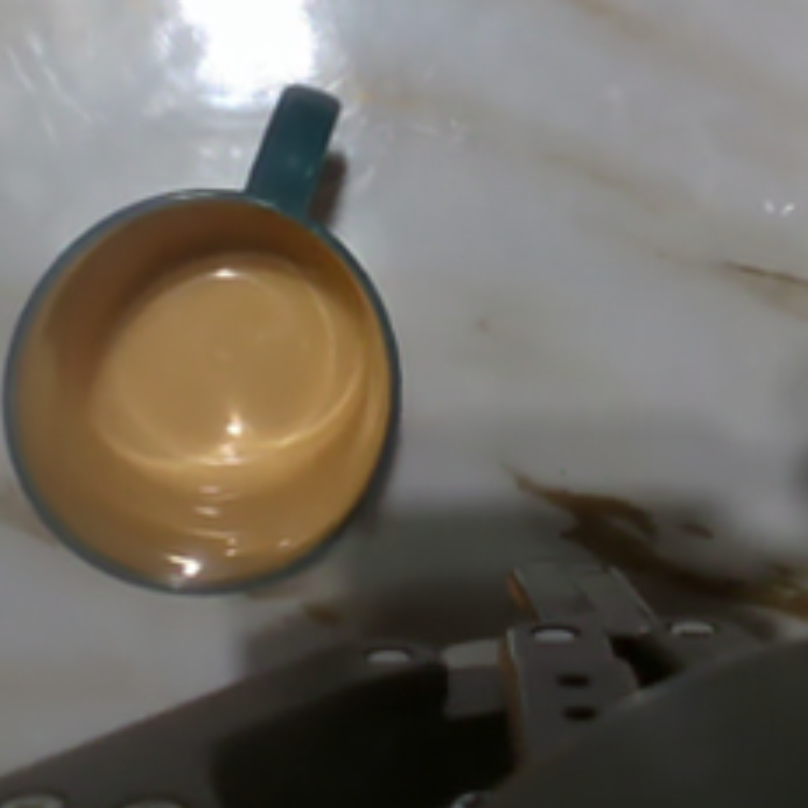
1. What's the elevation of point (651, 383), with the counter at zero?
0 millimetres
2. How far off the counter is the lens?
427 millimetres
